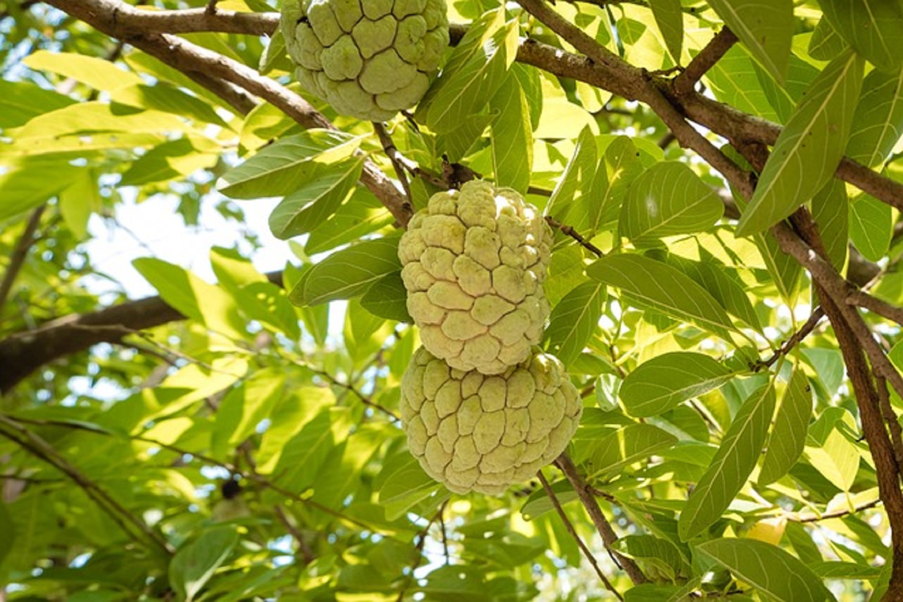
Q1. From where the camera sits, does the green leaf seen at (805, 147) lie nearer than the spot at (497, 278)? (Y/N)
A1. Y

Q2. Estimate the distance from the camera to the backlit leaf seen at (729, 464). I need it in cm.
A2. Estimated at 73.4 centimetres.

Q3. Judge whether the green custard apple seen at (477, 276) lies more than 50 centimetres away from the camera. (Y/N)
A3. Y

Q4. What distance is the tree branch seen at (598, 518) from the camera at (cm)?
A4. Roughly 79.2 centimetres from the viewpoint.

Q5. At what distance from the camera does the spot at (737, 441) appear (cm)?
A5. The spot at (737, 441) sits about 73.7 centimetres away.

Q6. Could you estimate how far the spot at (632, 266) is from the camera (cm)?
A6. Around 71.8 centimetres.

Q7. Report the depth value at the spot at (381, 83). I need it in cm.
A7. About 74.3 centimetres from the camera.

